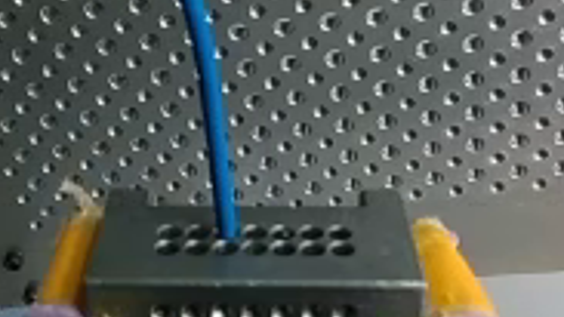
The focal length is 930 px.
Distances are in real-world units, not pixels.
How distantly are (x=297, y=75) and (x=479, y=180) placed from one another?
11.1 centimetres

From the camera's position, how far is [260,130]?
448 millimetres

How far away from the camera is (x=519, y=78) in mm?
421

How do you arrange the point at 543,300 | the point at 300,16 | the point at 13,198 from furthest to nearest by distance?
the point at 543,300 → the point at 13,198 → the point at 300,16

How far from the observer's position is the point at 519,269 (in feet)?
1.662

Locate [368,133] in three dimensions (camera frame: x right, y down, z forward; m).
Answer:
(0.041, -0.012, 0.443)

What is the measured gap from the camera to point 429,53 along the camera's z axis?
1.350 ft

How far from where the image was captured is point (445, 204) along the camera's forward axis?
0.475 m

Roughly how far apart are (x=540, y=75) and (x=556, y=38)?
0.021 m

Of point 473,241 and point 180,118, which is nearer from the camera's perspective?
point 180,118

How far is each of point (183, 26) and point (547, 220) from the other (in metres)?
0.215

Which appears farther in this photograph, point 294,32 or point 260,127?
point 260,127

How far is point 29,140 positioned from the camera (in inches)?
17.72

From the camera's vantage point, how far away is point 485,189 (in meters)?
0.467

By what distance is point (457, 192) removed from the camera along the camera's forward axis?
0.471 metres

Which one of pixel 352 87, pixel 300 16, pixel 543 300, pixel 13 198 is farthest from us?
pixel 543 300

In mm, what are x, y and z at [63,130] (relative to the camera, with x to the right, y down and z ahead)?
(-106, -13, 445)

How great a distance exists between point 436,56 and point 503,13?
1.36 inches

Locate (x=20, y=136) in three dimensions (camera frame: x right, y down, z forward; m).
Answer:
(-0.128, -0.010, 0.448)

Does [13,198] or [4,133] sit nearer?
[4,133]

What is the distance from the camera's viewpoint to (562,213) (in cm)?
47.8

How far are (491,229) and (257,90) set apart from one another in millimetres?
150

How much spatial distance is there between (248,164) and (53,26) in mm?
117
